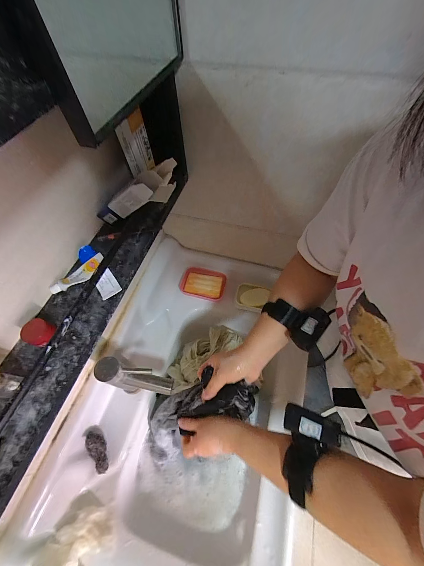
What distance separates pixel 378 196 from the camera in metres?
0.22

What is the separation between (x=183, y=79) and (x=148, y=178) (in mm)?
165

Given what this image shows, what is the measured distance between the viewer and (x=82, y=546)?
16.20 inches

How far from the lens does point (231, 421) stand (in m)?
0.37

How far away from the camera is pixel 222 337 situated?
1.951 ft

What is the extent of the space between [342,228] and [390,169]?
0.268 feet

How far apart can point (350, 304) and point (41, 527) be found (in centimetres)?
64.4

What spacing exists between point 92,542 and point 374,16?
882 mm

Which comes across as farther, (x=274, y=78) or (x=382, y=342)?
(x=274, y=78)

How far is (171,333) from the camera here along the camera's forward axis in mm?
643

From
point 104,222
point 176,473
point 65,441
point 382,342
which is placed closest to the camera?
point 382,342

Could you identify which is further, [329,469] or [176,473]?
[176,473]

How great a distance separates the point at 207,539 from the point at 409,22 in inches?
33.39

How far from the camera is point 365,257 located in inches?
9.94

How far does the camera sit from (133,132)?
1.194 feet

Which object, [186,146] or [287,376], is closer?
[186,146]

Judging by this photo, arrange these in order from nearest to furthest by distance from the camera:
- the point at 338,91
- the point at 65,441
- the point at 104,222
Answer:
the point at 338,91
the point at 104,222
the point at 65,441

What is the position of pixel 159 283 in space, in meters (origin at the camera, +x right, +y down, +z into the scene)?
(-0.155, 0.002, 0.670)

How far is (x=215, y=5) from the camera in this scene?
253 mm

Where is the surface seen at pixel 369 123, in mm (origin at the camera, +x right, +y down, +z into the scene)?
(229, -232, 329)

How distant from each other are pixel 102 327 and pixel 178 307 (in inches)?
14.27

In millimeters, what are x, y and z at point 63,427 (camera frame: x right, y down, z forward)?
(-298, 289, 453)

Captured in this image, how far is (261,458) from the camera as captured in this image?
316mm
